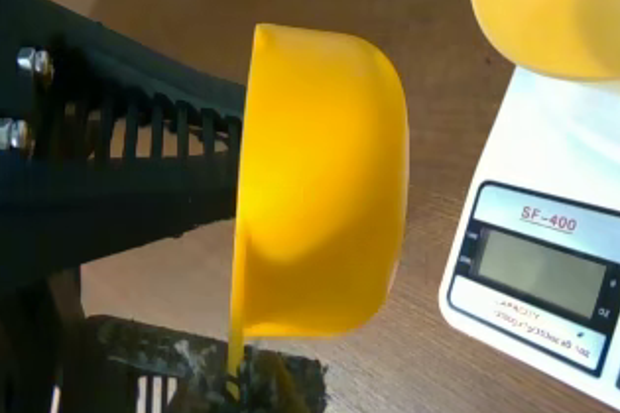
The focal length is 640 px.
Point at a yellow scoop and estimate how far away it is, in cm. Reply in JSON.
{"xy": [323, 158], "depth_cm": 10.1}
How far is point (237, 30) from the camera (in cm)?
53.8
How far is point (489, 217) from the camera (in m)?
0.261
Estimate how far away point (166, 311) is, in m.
0.468
